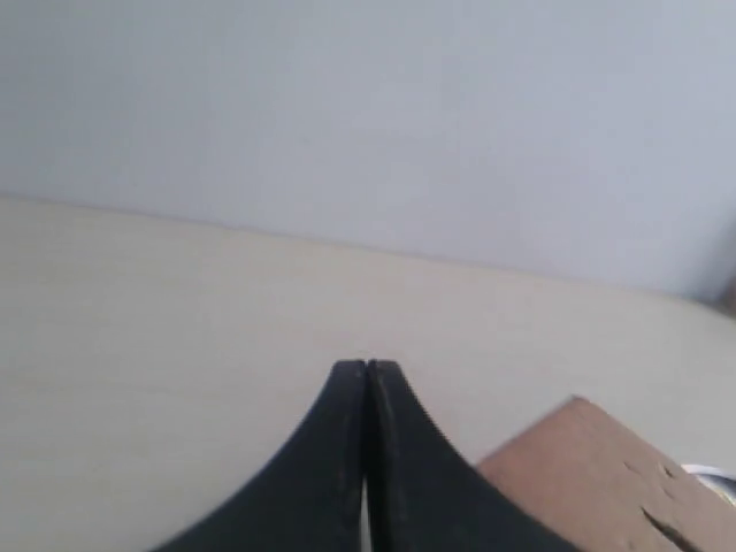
- 3D distance between the spot at pixel [680, 252] and the box @ [598, 473]: 67.3 cm
- camera-to-spot at pixel [504, 476] distance: 29.6 cm
- more distant: the spot at pixel [680, 252] or the box @ [598, 473]: the spot at pixel [680, 252]
- the spot at pixel [450, 129] range from camera: 69.8 cm
- Distance (the spot at pixel [533, 372], the spot at pixel [504, 476]): 32.6 cm
- the spot at pixel [533, 372] camera distance: 60.4 cm
